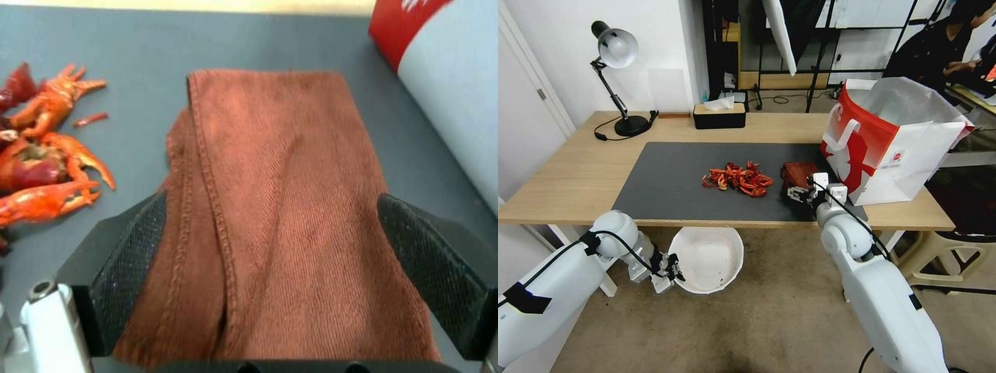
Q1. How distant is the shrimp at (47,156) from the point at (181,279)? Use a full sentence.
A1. The point at (181,279) and the shrimp at (47,156) sit about 0.105 m from each other.

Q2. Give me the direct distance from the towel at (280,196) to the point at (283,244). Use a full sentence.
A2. Going straight from the towel at (280,196) to the point at (283,244) covers 0.021 m.

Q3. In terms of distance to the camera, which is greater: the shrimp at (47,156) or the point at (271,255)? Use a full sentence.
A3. Seen from the camera, of the shrimp at (47,156) and the point at (271,255) the further one is the shrimp at (47,156).

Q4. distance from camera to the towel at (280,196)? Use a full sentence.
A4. Along the camera's viewing axis, the towel at (280,196) is 0.138 m out.

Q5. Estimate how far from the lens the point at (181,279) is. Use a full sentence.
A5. The image puts the point at (181,279) at a depth of 0.113 m.

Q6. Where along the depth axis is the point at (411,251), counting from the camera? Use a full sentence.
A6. Along the camera's viewing axis, the point at (411,251) is 0.098 m out.

